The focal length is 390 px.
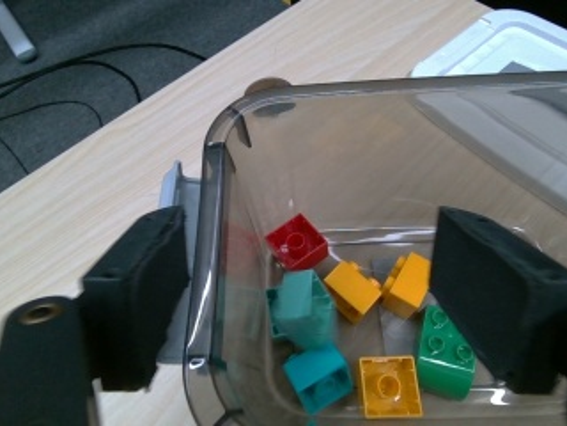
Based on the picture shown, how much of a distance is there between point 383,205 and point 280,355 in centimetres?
12.6

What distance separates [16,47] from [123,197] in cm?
140.9

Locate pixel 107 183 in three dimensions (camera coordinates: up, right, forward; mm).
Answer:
(25, -151, 326)

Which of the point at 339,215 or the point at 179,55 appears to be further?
the point at 179,55

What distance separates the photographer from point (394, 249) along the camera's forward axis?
28.4 cm

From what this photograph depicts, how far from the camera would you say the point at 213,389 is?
0.128 meters

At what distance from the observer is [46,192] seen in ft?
1.068

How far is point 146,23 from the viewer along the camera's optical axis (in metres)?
1.415

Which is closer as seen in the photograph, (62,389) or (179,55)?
(62,389)

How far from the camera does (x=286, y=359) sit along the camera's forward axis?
24.9 cm

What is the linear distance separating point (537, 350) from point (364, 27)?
1.324 ft

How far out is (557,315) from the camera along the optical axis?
0.218 ft

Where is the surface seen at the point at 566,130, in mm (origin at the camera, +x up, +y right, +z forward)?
(46, 156, 214)

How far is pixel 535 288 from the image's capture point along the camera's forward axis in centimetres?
6.6

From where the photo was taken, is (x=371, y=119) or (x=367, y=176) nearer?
(x=371, y=119)

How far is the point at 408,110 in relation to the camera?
199 millimetres

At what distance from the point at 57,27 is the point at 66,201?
146.6cm

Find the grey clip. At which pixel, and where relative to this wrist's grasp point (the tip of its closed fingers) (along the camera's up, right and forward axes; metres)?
(176,189), offset (0.019, -0.057, 0.063)
